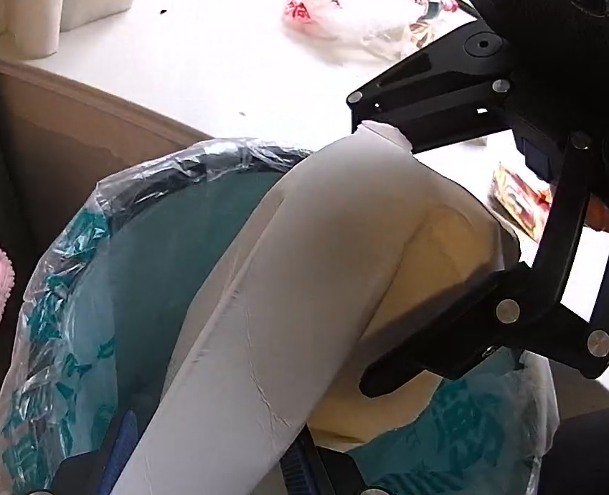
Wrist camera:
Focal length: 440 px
estimated 3D distance, the surface at (389, 36) to the plastic bag at pixel (326, 15): 9.2 cm
viewer distance to the surface at (110, 460): 8.2 cm
range to the surface at (366, 323): 11.0 cm
the plastic bag at pixel (326, 15) camera range: 49.6 cm
the trash bin at pixel (67, 244) distance from lens: 15.8 cm
more distant: the surface at (563, 143) or the surface at (389, 36): The surface at (389, 36)
the surface at (293, 290) vs the surface at (45, 181) farther: The surface at (45, 181)
the surface at (331, 33) distance from viewpoint: 51.6 cm
